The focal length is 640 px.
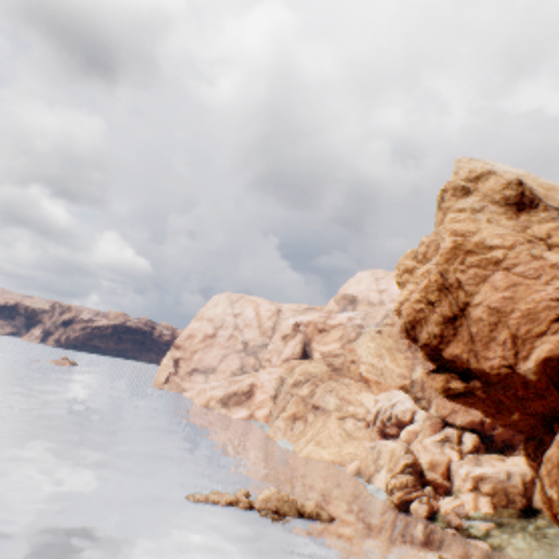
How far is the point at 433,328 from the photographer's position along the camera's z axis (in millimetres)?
61381

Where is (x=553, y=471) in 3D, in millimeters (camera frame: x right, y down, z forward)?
(11434, 8273, 28987)

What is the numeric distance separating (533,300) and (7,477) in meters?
54.3

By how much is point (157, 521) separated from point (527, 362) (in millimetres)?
36988

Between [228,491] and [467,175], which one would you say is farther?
[228,491]

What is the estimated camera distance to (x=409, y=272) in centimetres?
6700

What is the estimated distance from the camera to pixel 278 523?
230 ft

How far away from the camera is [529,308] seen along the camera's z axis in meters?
54.5

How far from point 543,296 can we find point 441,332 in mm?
9733

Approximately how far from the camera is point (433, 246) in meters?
66.4

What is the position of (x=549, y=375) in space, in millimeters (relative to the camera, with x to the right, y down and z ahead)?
(20755, 7670, 53639)

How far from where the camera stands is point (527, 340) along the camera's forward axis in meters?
54.1

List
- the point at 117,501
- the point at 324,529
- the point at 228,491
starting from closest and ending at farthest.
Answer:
the point at 117,501 → the point at 324,529 → the point at 228,491

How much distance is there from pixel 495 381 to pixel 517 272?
937 centimetres

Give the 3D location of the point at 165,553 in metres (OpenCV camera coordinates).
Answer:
(-10.17, 24.10, 54.68)

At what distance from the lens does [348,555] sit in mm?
64637

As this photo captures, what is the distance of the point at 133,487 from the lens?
71791 millimetres

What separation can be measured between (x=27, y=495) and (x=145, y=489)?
14.7 metres

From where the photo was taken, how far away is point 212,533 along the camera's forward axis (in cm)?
6233

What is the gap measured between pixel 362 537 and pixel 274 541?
40.8 ft

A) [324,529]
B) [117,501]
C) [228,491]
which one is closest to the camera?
[117,501]
